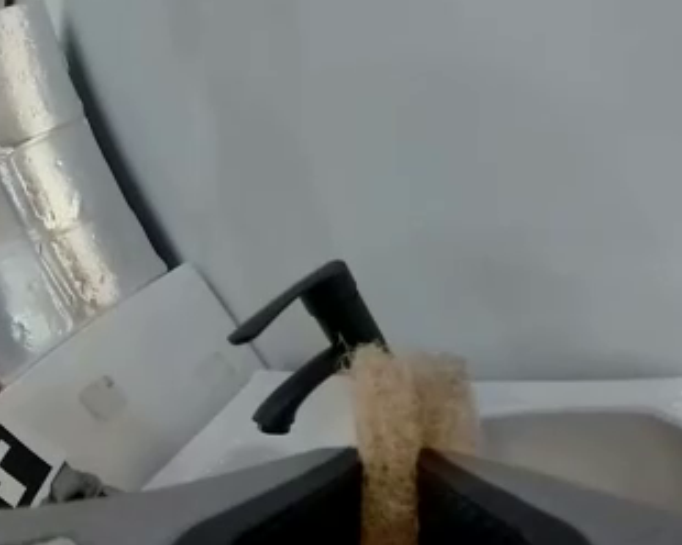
The range from the camera to the sponge near (408,392) is 100 millimetres.
The vector from the sponge near (408,392) to the spot at (298,75) has a length of 289 millimetres.
The camera is separated from the spot at (102,326) by 496 millimetres.
